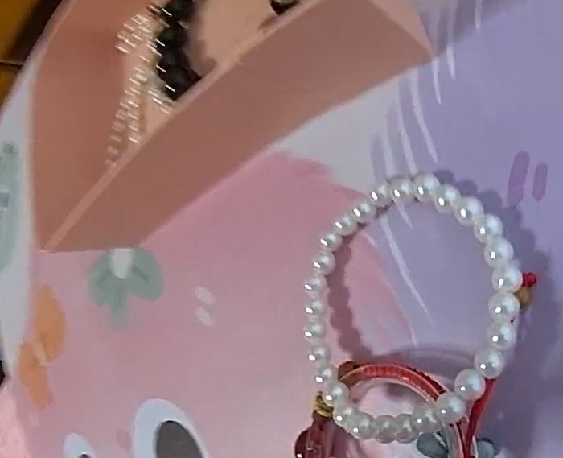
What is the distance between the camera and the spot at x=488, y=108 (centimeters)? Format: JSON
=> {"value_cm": 13.0}
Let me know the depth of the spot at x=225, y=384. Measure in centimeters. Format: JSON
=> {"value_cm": 19.0}
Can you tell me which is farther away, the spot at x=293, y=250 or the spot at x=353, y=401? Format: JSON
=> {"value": "spot at x=293, y=250"}
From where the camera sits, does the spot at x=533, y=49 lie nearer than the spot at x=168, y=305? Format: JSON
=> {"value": true}
